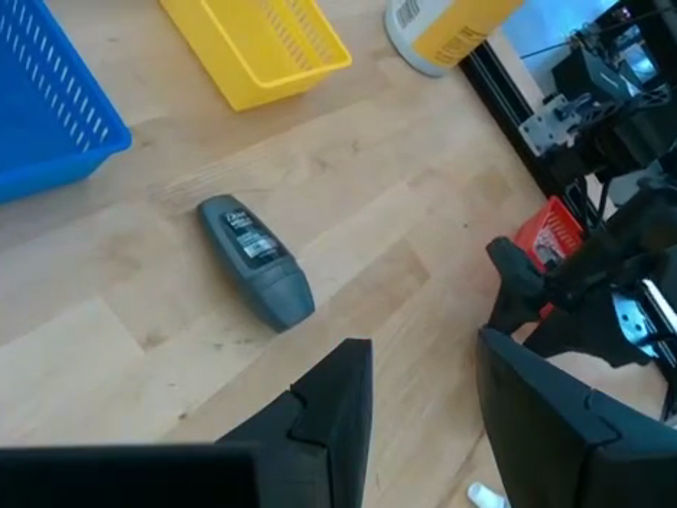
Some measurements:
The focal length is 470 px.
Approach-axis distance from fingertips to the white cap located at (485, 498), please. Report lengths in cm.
about 20 centimetres

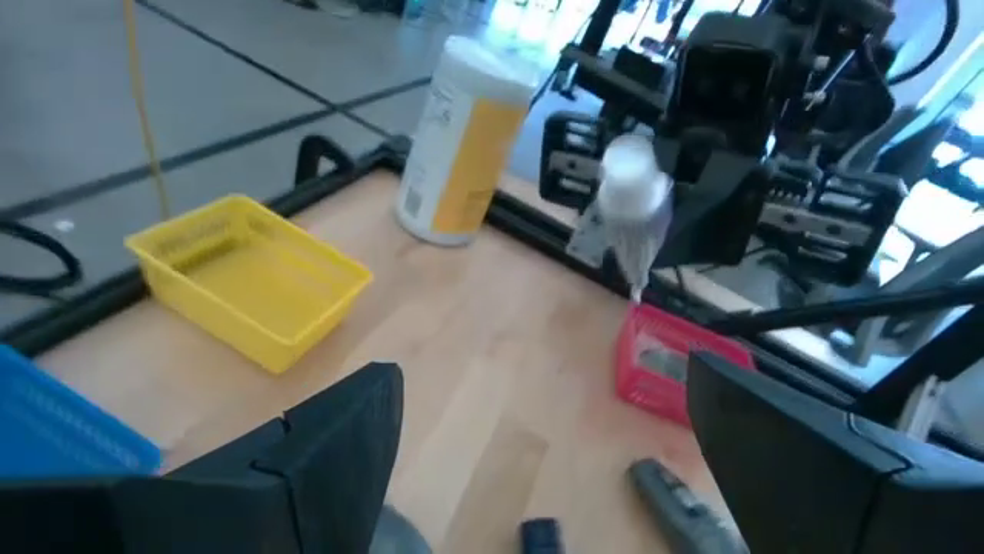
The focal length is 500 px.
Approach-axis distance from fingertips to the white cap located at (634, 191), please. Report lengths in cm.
about 7 centimetres

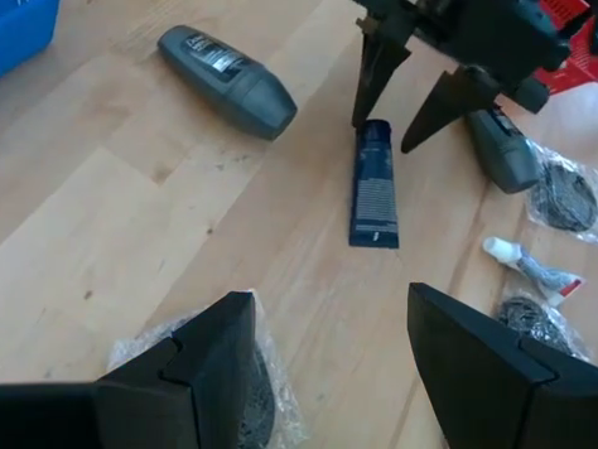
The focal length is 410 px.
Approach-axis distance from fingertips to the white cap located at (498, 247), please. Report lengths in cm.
about 24 centimetres

